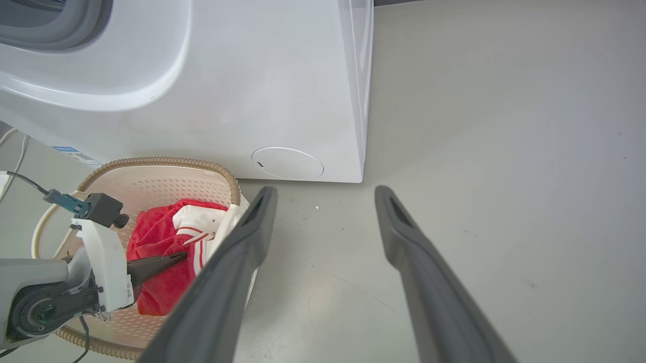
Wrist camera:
[request] Give me the direct distance from the washer at pixel column 252, row 75 to pixel column 44, row 94.
(a) 32.8cm (b) 53.3cm
[reply] a
[request] Give me the direct distance from pixel column 137, row 172 to pixel column 322, row 141.
(a) 31.6cm (b) 48.9cm
[reply] a
[request] Give me the direct distance from pixel column 281, row 254 to pixel column 208, row 144.
(a) 33.0cm (b) 21.5cm
[reply] b
[request] Give me the direct distance from pixel column 411, row 20 to pixel column 169, row 82.
(a) 107.1cm (b) 63.4cm (c) 181.2cm
[reply] b
[request] Does pixel column 44, row 94 appear deeper in the image than the washer at pixel column 252, row 75?
(a) Yes (b) No
[reply] a
[request] How far is pixel column 411, row 20 from me, looking through this camera?
(a) 262.6cm (b) 64.6cm (c) 130.3cm
[reply] b
